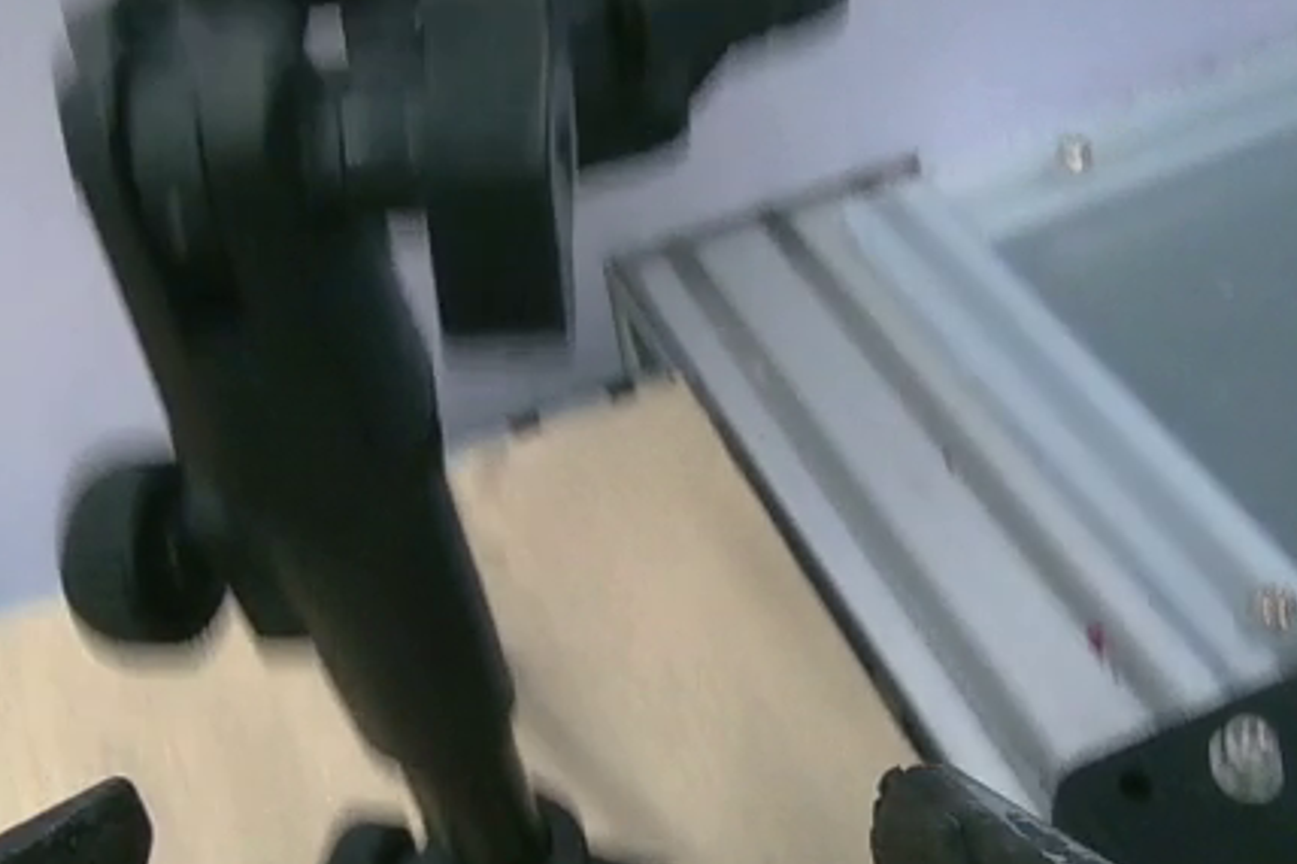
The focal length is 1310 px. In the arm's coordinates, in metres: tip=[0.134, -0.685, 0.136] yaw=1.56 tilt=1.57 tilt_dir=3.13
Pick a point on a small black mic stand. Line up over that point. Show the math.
Small black mic stand: pixel (425, 574)
Going straight down, the gripper lands at: (529, 802)
Error right in the picture: about -0.002 m
Error up in the picture: about 0.002 m
Picture right, in the arm's axes = (cos(yaw), sin(yaw)) = (cos(1.56), sin(1.56)) = (0.011, 1.000)
Picture up, in the arm's axes = (-sin(yaw), cos(yaw)) = (-1.000, 0.011)
Move = error right * picture right + error up * picture up = -0.002 * (0.011, 1.000) + 0.002 * (-1.000, 0.011) = (-0.002, -0.002) m
Goal = tip + move = (0.134, -0.685) + (-0.002, -0.002) = (0.132, -0.687) m
Length of the move = sqrt((-0.002)^2 + (-0.002)^2) = 0.003 m
Already lined up (within 0.02 m)? 0.003 < 0.02, so yes
